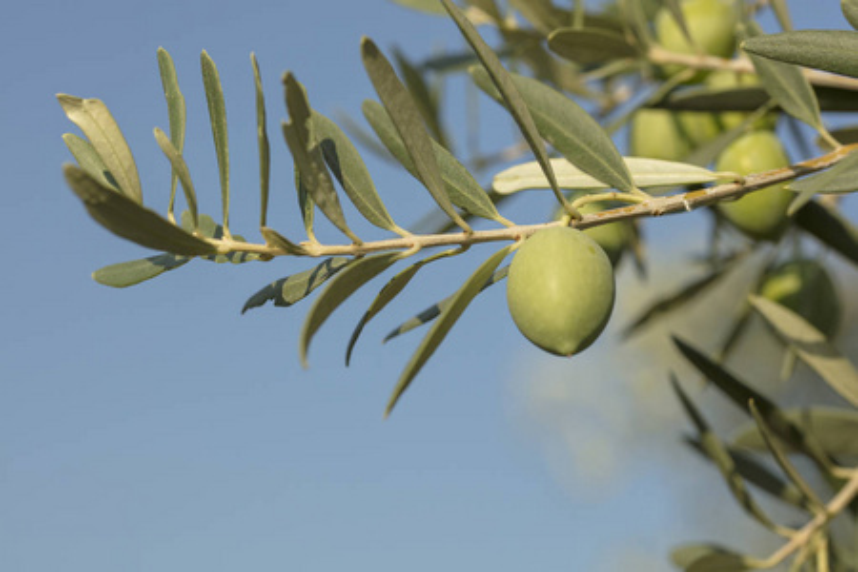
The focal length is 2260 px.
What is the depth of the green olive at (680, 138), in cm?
57.5
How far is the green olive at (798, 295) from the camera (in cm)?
57.9
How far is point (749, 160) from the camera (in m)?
0.549
